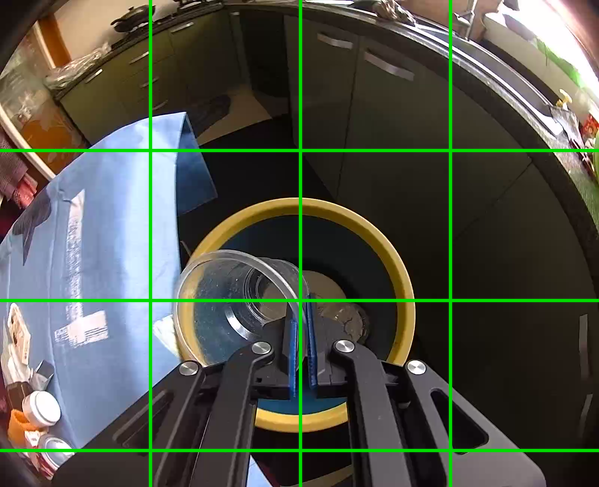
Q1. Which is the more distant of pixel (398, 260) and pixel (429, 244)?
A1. pixel (429, 244)

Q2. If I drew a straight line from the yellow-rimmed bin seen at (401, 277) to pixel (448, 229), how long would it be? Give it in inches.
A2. 10.9 inches

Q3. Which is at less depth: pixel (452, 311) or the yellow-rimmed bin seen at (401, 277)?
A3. the yellow-rimmed bin seen at (401, 277)

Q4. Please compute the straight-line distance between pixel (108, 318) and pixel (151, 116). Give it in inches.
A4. 68.7 inches

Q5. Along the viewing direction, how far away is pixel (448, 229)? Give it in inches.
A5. 15.2 inches

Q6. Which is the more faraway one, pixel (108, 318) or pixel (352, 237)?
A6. pixel (352, 237)

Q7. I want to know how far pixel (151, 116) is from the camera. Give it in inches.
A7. 48.9 inches

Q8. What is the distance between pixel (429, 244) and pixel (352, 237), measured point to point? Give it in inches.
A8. 12.9 inches

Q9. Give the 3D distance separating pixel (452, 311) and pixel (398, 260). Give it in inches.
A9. 16.0 inches

